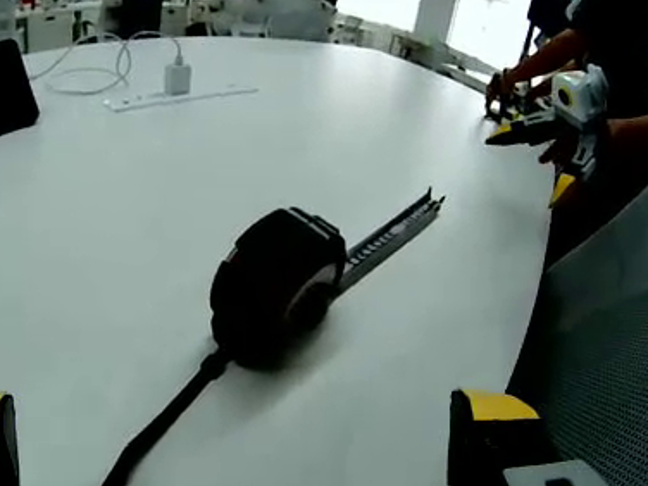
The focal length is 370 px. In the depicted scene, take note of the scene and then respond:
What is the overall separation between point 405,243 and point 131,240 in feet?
0.84

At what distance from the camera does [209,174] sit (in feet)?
1.21

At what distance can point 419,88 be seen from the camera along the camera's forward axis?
1134 mm

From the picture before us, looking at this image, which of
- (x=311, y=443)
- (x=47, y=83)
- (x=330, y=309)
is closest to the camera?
(x=311, y=443)

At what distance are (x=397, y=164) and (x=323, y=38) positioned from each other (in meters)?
1.64

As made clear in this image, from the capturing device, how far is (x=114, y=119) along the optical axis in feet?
1.38

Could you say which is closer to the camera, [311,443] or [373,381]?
[311,443]

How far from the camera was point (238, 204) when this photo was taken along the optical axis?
34.3 cm

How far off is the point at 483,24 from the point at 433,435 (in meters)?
5.74

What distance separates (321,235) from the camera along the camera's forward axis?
0.20m

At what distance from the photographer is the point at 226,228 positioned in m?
0.31

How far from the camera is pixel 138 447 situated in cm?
15.1

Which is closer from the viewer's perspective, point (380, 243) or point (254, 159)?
point (380, 243)

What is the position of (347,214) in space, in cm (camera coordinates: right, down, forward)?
(2.4, -2.9, 37.9)

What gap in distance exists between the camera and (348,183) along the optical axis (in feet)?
1.43

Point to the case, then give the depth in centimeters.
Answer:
[278,283], 18.3 centimeters

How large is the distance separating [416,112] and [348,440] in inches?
31.18

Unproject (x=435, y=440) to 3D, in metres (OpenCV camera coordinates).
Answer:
(0.077, 0.127, 0.207)
